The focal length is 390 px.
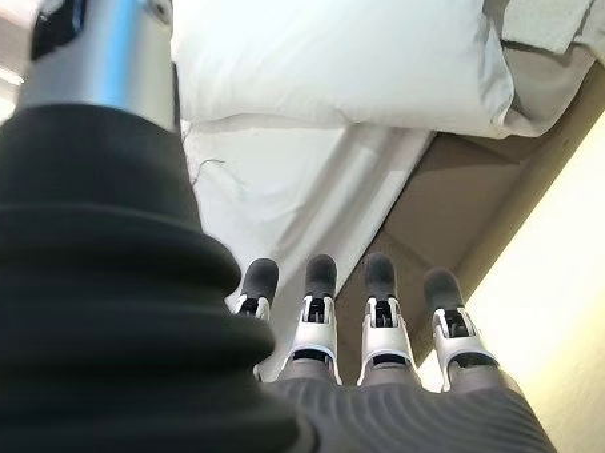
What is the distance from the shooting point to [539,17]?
19.13 inches

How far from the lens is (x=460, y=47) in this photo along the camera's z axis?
0.478 meters

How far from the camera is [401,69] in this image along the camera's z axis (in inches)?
20.67

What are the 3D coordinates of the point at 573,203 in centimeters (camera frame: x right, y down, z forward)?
(41.1, -3.5, 58.2)

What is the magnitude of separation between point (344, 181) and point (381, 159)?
0.071m

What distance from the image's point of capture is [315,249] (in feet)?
2.247

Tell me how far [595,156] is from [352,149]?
0.345 meters

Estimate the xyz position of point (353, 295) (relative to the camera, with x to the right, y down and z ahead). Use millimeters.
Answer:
(94, 124, 706)

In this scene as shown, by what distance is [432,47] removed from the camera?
498 mm

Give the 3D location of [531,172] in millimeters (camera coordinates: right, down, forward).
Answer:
(313, -74, 529)

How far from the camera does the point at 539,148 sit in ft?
1.720

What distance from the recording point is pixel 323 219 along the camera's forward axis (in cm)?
66.7

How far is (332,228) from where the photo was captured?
2.210ft

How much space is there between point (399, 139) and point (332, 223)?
0.574 feet

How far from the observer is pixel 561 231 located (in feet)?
2.001
